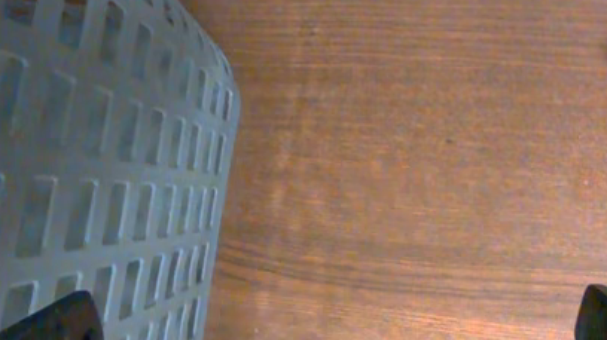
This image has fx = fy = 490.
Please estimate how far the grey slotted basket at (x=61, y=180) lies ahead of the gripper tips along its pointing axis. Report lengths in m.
Around 0.079 m to go.
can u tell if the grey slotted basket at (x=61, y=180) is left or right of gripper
Easy: left.
